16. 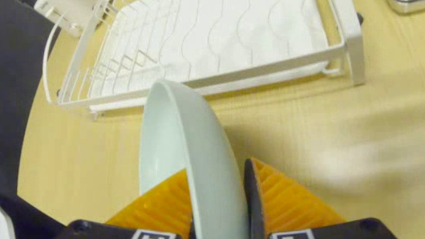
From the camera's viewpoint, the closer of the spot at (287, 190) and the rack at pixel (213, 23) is the spot at (287, 190).
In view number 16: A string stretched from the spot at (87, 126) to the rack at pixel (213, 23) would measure 30 cm.
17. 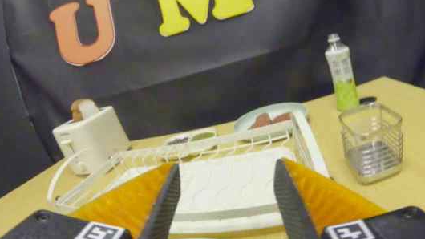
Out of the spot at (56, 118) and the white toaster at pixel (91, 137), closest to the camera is the white toaster at pixel (91, 137).
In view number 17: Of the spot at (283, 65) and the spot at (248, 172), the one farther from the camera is the spot at (283, 65).
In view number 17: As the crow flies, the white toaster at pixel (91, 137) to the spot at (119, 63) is 42 cm.
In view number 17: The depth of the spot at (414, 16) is 69 cm.
